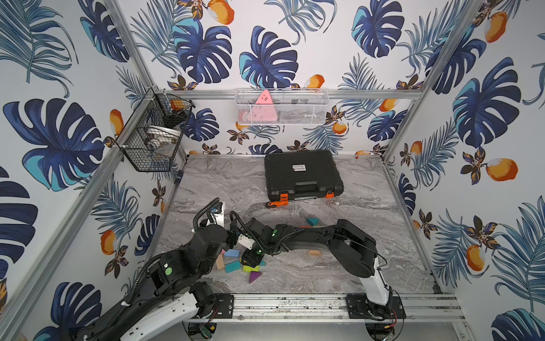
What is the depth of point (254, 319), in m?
0.741
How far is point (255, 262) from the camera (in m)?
0.768
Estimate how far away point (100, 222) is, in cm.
67.8
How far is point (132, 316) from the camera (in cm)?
43.1
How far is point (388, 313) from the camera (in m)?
0.655
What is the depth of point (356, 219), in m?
0.997
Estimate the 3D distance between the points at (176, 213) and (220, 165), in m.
0.353
